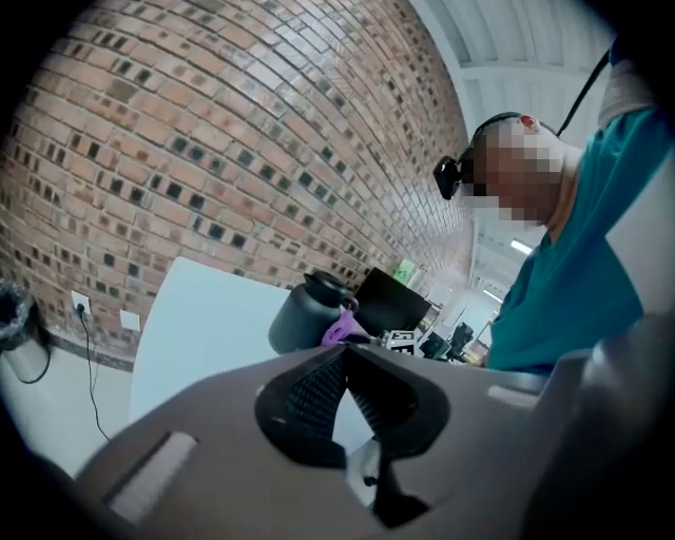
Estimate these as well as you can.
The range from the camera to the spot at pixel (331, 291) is 33.5cm.
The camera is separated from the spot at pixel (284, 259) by 61.4cm.
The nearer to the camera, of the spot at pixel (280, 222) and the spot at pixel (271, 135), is the spot at pixel (271, 135).
